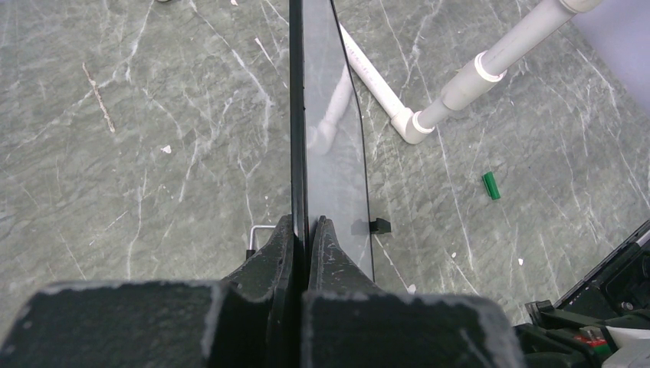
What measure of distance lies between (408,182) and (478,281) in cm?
16.4

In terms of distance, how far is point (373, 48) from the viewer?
0.523 metres

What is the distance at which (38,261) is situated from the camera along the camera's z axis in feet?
1.140

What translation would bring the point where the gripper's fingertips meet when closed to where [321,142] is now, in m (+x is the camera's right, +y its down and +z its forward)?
(0.005, -0.039, 0.014)

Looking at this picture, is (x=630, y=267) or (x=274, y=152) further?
(x=630, y=267)

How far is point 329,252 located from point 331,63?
0.150m

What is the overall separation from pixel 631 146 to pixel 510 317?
1.353 ft

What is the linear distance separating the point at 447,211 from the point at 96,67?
505mm

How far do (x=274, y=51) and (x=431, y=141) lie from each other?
26.9 centimetres

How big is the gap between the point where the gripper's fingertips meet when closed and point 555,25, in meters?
0.260

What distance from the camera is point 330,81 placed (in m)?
0.204

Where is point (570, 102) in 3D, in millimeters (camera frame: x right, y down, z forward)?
(441, -150, 585)

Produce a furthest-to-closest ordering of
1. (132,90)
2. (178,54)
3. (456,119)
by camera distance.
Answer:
1. (456,119)
2. (178,54)
3. (132,90)

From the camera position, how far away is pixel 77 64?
0.415m

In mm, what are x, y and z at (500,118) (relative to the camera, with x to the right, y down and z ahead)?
(289, -111, 538)

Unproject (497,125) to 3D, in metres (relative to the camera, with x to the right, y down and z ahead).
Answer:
(0.280, -0.098, 0.533)

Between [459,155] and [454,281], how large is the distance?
18.7cm

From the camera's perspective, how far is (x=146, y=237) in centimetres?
37.6

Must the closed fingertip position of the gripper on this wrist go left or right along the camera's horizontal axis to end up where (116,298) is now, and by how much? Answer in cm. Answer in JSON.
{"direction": "left", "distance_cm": 1.6}

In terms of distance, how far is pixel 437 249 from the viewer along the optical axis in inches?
17.61

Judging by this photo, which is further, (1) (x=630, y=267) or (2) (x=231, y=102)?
(1) (x=630, y=267)

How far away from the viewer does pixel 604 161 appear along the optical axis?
56.1 cm

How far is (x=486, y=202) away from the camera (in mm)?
485

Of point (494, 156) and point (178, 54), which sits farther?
point (494, 156)

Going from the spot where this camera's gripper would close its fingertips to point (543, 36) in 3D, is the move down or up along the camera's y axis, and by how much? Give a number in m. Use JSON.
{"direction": "up", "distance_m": 0.141}

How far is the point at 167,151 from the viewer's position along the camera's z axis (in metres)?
0.409

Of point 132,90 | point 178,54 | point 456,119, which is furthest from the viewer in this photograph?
point 456,119
